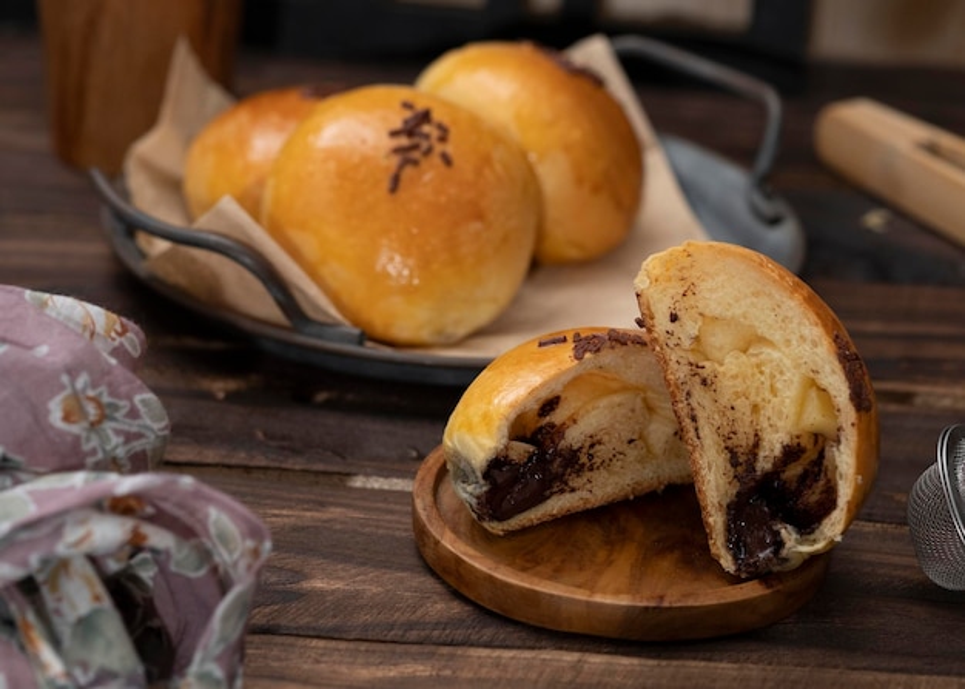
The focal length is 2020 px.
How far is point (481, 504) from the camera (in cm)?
59.4
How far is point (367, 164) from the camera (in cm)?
71.5
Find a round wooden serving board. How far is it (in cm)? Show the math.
Position in the image: (601, 566)
Opposite edges: (416, 535), (805, 600)
Size in pixels = sqrt((805 - 416)**2 + (600 - 535)**2) = 394 px
True size ~ 11.4 cm
Depth = focal length * true size / size in pixels = 2020 * 11.4 / 394 = 58.4 cm
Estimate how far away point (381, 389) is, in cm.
71.5
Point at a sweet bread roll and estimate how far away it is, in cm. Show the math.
Position in the image: (762, 403)
Opposite edges: (703, 242), (814, 554)
Size in pixels = sqrt((814 - 703)**2 + (554 - 242)**2) = 331 px
True size ~ 9.6 cm
Depth = focal length * true size / size in pixels = 2020 * 9.6 / 331 = 58.6 cm
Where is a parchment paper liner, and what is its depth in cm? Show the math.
Position in the image: (523, 313)
Opposite edges: (134, 202), (703, 235)
Size in pixels = sqrt((703 - 134)**2 + (235 - 202)**2) = 570 px
True size ~ 22.6 cm
Depth = focal length * true size / size in pixels = 2020 * 22.6 / 570 = 80.1 cm
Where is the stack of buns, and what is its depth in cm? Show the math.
Position in the image: (430, 184)
Opposite edges: (187, 202), (640, 171)
Size in pixels = sqrt((640 - 187)**2 + (202 - 171)**2) = 454 px
True size ~ 16.4 cm
Depth = focal length * true size / size in pixels = 2020 * 16.4 / 454 = 73.0 cm
